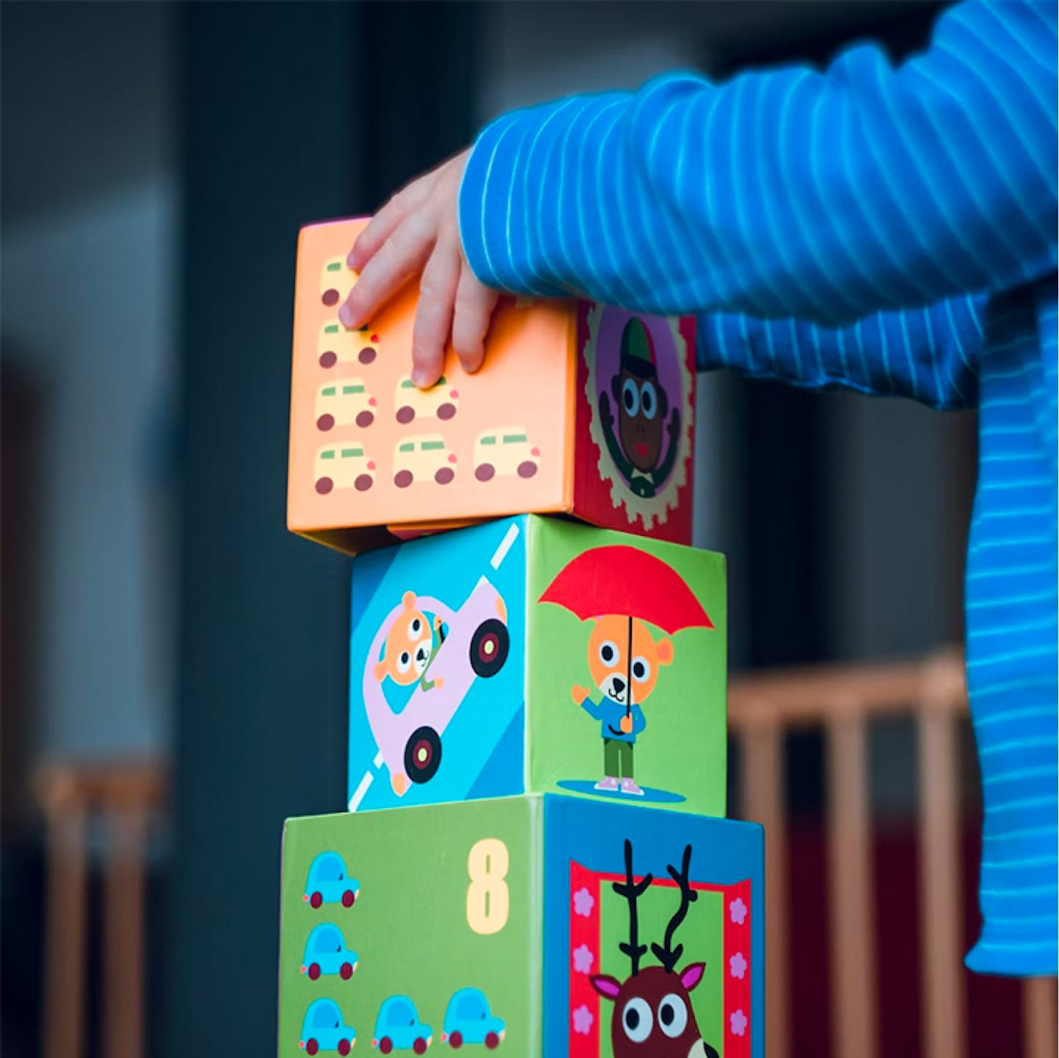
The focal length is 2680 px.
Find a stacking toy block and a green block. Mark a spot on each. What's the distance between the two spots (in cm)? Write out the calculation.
Stacking toy block: at (484, 423), depth ≈ 91.4 cm
Green block: at (539, 668), depth ≈ 90.0 cm
Offset across the image ≈ 8.5 cm
Depth offset = 91.4 - 90.0 = 1.4 cm
Total distance = sqrt(offset across the image^2 + depth offset^2) = sqrt(8.5^2 + 1.4^2) = 8.6 cm
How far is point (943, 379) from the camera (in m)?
0.947
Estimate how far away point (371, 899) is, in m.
0.916
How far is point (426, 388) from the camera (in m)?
0.928
